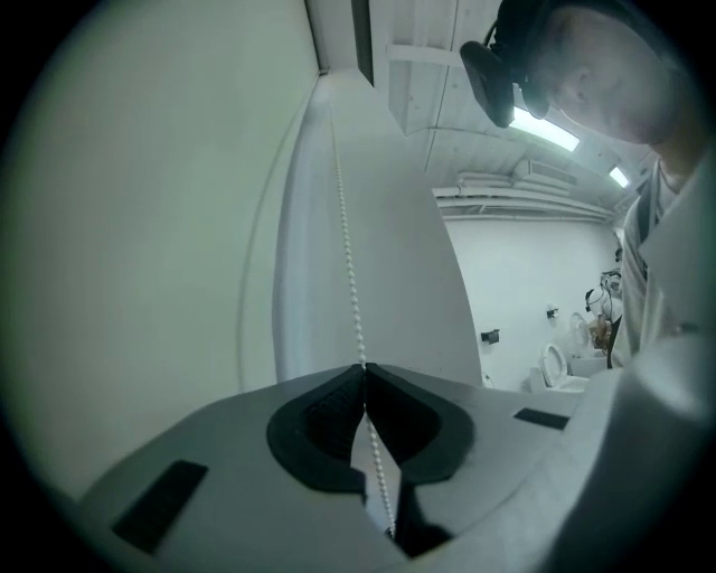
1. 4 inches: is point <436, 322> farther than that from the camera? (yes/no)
Yes.
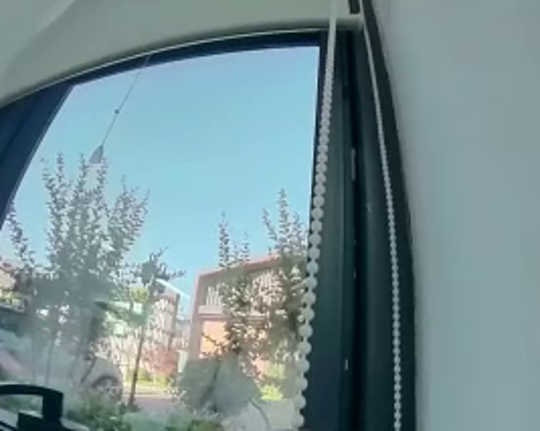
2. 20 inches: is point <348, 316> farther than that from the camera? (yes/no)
No.
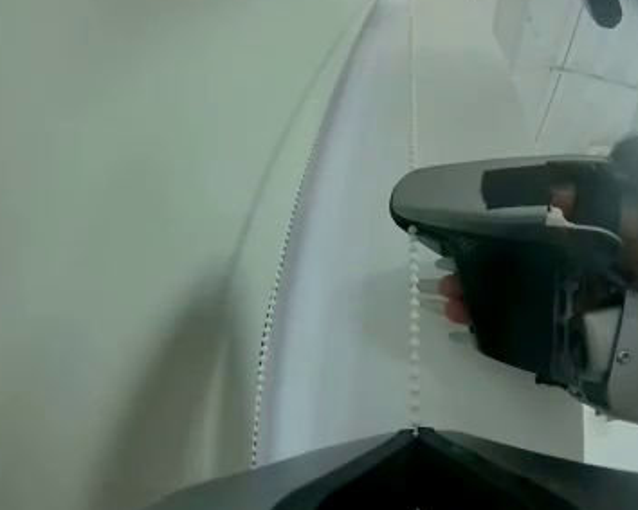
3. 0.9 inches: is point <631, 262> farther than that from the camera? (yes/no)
Yes.
